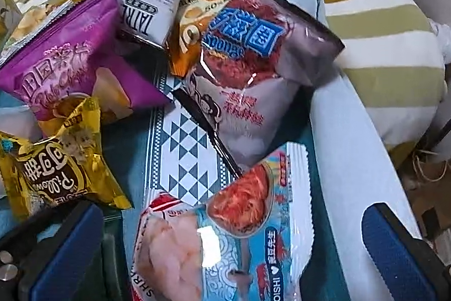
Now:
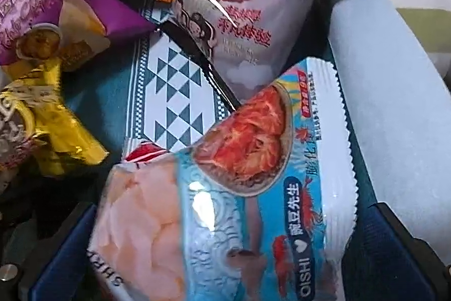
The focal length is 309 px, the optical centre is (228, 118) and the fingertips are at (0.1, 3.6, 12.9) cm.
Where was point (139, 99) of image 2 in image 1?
[156, 155]
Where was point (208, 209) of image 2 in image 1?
[217, 245]
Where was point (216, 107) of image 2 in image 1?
[219, 167]
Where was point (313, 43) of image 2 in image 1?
[297, 120]
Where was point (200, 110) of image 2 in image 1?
[206, 168]
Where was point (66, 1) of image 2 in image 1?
[99, 75]
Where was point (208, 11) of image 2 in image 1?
[216, 95]
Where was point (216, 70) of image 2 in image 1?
[220, 138]
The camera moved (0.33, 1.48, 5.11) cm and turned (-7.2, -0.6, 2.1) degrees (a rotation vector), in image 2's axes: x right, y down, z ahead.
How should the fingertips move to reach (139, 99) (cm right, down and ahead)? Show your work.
Same point in image 1: (156, 155)
Lens distortion: small
With the camera's turn undone = (156, 155) rotated by (7.2, 0.6, -2.1) degrees = (161, 118)
Parallax in x = 161 - 139 = 22 px
Pixels from centre = 161 - 228 = -67 px
Depth = (focal length * move right - pixels from centre * move ahead) / parallax = (309 * 0.33 - (-67) * 5.11) / 22 = (101.97 - (-342.37)) / 22 = 444.34 / 22 = 20.2 cm
Right of the camera ≈ -6.1 cm
Down from the camera ≈ -1.3 cm
Offset = (right, down, depth) - fingertips = (-6.1, -1.3, 20.2) - (0.1, 3.6, 12.9) = (-6.2, -4.9, 7.3) cm
Between the fingers? no
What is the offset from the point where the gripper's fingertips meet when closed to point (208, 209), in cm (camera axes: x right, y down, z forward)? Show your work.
Same point in image 1: (217, 245)
Lens distortion: small
With the camera's turn undone = (217, 245) rotated by (7.2, 0.6, -2.1) degrees = (224, 202)
Parallax in x = 224 - 208 = 16 px
Pixels from centre = 224 - 228 = -4 px
Depth = (focal length * move right - pixels from centre * move ahead) / parallax = (309 * 0.33 - (-4) * 5.11) / 16 = (101.97 - (-20.44)) / 16 = 122.41 / 16 = 7.7 cm
Right of the camera = (x - centre x) * depth / focal length = (208 - 228) * 7.7 / 309 = -0.5 cm
Down from the camera = (y - centre y) * depth / focal length = (209 - 118) * 7.7 / 309 = 2.3 cm
Offset = (right, down, depth) - fingertips = (-0.5, 2.3, 7.7) - (0.1, 3.6, 12.9) = (-0.6, -1.3, -5.2) cm
Between the fingers? no
